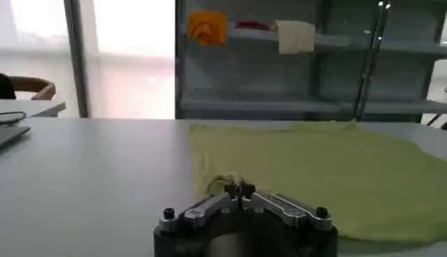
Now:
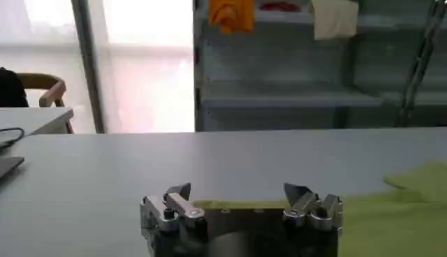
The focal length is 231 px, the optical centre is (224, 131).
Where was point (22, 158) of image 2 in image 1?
[28, 128]
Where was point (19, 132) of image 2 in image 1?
[22, 114]
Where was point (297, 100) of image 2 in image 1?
[265, 105]
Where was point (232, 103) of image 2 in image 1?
[208, 107]
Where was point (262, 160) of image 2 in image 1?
[215, 136]
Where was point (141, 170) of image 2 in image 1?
[121, 139]
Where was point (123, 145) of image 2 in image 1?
[109, 125]
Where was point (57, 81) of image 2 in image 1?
[47, 84]
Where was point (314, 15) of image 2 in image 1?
[278, 33]
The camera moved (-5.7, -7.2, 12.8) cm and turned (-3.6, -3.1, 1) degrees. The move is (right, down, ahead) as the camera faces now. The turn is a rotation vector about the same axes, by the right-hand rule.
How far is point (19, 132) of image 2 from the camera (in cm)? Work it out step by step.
Match in image 1: (22, 114)
Lens distortion: small
Without the rotation = (22, 114) rotated by (3.6, 3.1, -1) degrees = (42, 104)
Disparity in y = 104 − 132 = -28 px
Pixels from centre = 104 − 131 = -27 px
Depth = (focal length × move down − pixels from centre × move ahead) / disparity = (231 × (-7.2) − (-27) × 12.8) / (-28) = (-1663.2 − (-345.6)) / (-28) = -1317.6 / (-28) = 47.1 cm
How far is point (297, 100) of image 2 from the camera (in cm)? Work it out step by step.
Match in image 1: (265, 105)
Lens distortion: small
Without the rotation = (265, 105) rotated by (3.6, 3.1, -1) degrees = (278, 89)
Disparity in x = 278 − 297 = -19 px
Pixels from centre = 278 − 224 = 54 px
Depth = (focal length × move right − pixels from centre × move ahead) / disparity = (231 × (-5.7) − 54 × 12.8) / (-19) = (-1316.7 − 691.2) / (-19) = -2007.9 / (-19) = 105.7 cm
